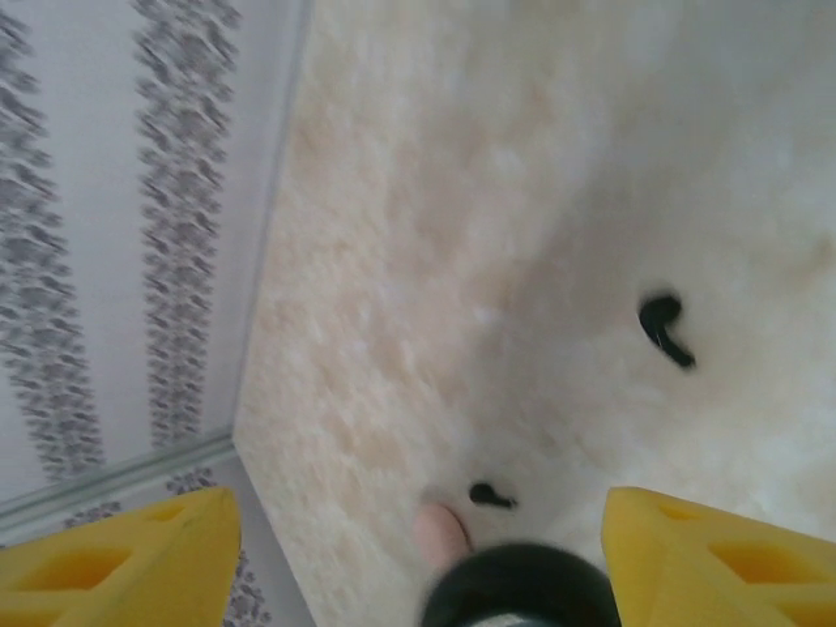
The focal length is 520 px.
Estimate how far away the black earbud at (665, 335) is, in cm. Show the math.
True size ≈ 2.7 cm
Opposite edges: (656, 294), (671, 359)
Size in the image = sqrt((671 - 656)^2 + (359 - 294)^2) = 67 px
Distance from the camera = focal length * true size / size in the image = 520 * 2.7 / 67 = 21.0 cm
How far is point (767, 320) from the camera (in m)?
0.180
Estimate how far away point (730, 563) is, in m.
0.071
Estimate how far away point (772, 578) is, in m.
0.071
